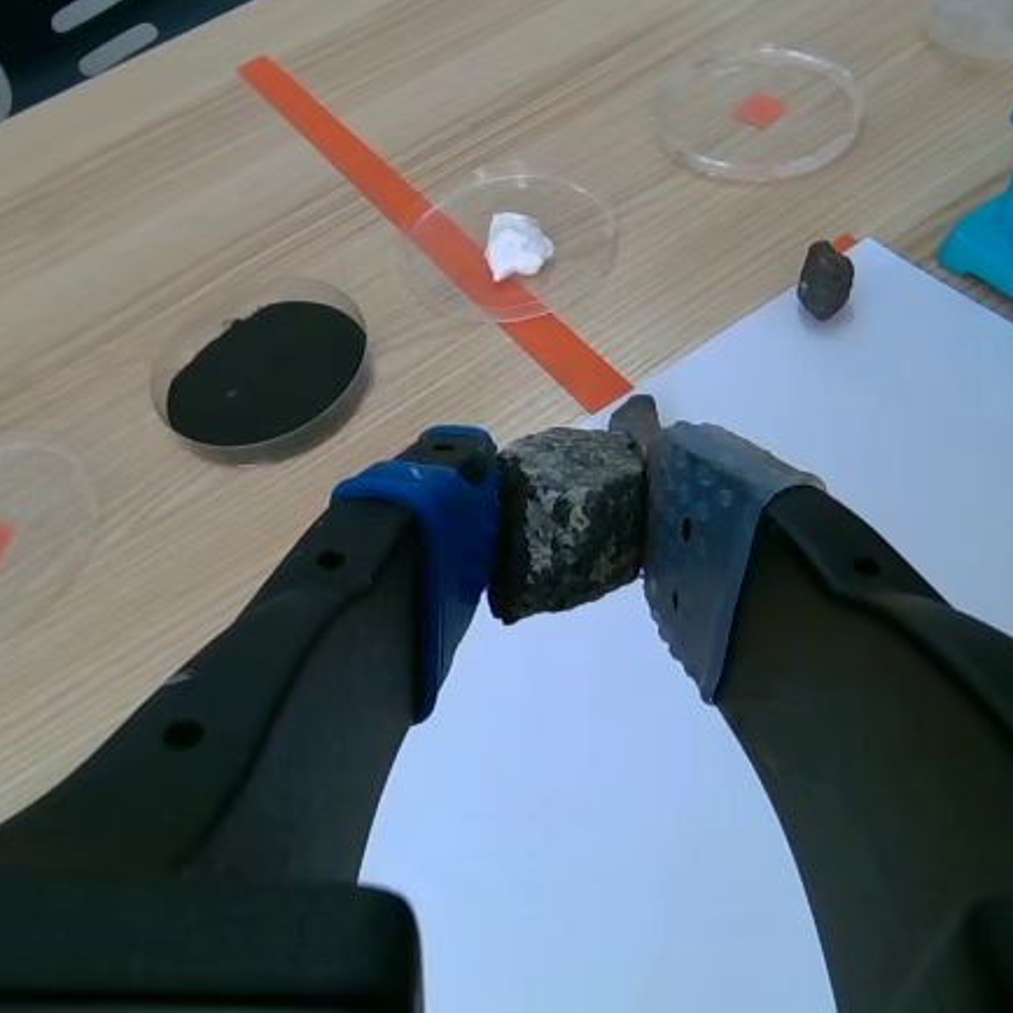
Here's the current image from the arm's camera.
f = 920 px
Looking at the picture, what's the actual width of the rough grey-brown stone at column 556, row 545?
About 2.3cm.
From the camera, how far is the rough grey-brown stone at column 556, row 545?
Roughly 13.8cm from the viewpoint.
